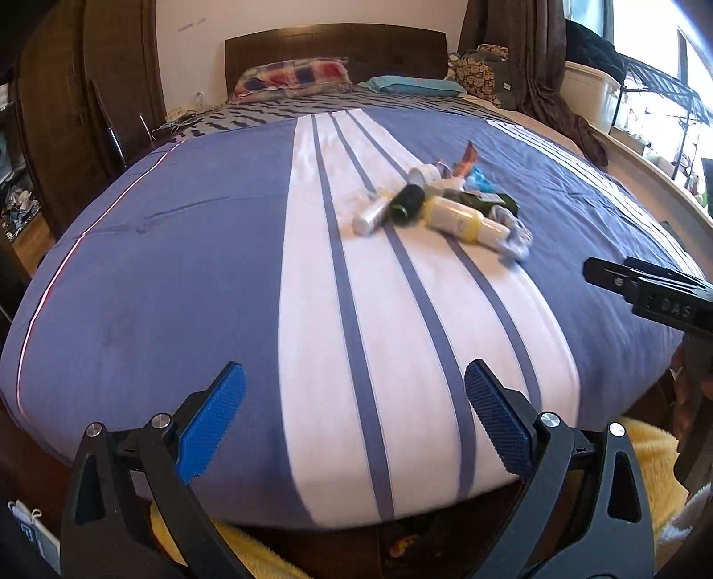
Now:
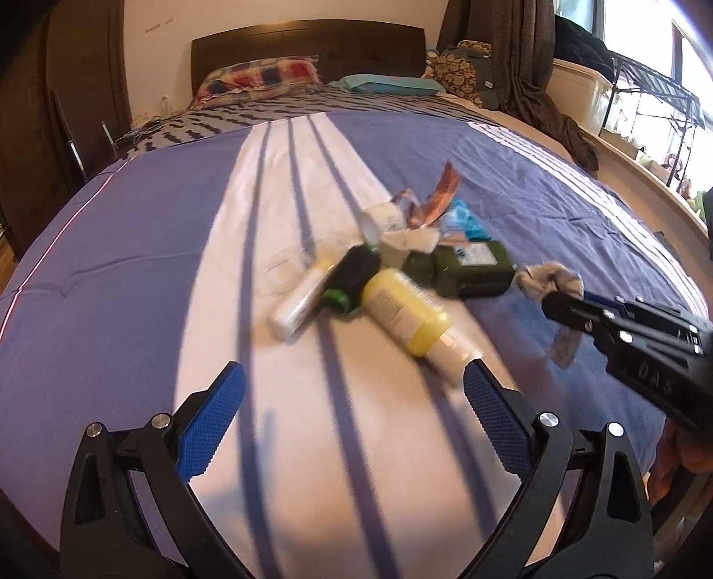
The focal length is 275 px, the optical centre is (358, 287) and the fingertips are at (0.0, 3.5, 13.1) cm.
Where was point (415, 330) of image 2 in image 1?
[463, 223]
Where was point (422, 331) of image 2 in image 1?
[469, 222]
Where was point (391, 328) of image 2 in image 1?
[443, 227]
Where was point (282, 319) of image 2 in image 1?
[365, 218]
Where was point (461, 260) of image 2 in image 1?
[480, 199]
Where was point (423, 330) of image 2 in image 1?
[470, 222]
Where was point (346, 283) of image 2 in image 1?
[405, 202]
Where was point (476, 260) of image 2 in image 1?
[491, 200]
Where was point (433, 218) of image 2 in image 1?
[460, 175]
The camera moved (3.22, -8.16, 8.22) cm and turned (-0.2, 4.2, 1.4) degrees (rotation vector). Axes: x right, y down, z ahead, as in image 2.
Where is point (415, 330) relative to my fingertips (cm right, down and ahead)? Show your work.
Same point in image 1: (463, 223)
Lens distortion: small
Without the rotation = (463, 223) rotated by (0.2, -4.2, -1.4) degrees = (439, 221)
Parallax in y = 221 − 330 = -109 px
Pixels from centre = 221 − 287 = -66 px
Depth = (focal length × move down − pixels from centre × move ahead) / parallax = (275 × (-8.16) − (-66) × 8.22) / (-109) = (-2244 − (-542.52)) / (-109) = -1701.48 / (-109) = 15.6 cm
Right of the camera = (x − centre x) × depth / focal length = (415 − 358) × 15.6 / 275 = 3.2 cm
Down from the camera = (y − centre y) × depth / focal length = (330 − 287) × 15.6 / 275 = 2.4 cm
From the fingertips = (right, down, depth) − fingertips = (3.2, 2.4, 15.6) − (0.0, 3.5, 13.1) = (3.2, -1.1, 2.5) cm
Would closing now pinch that exact spot? no
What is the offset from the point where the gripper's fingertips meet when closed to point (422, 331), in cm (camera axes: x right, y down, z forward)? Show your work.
Same point in image 1: (469, 222)
Lens distortion: small
Without the rotation = (469, 222) rotated by (0.2, -4.2, -1.4) degrees = (445, 220)
Parallax in y = 220 − 331 = -111 px
Pixels from centre = 220 − 287 = -67 px
Depth = (focal length × move down − pixels from centre × move ahead) / parallax = (275 × (-8.16) − (-67) × 8.22) / (-111) = (-2244 − (-550.74)) / (-111) = -1693.26 / (-111) = 15.3 cm
Right of the camera = (x − centre x) × depth / focal length = (422 − 358) × 15.3 / 275 = 3.6 cm
Down from the camera = (y − centre y) × depth / focal length = (331 − 287) × 15.3 / 275 = 2.4 cm
From the fingertips = (right, down, depth) − fingertips = (3.6, 2.4, 15.3) − (0.0, 3.5, 13.1) = (3.6, -1.1, 2.2) cm
Would closing now pinch that exact spot? no
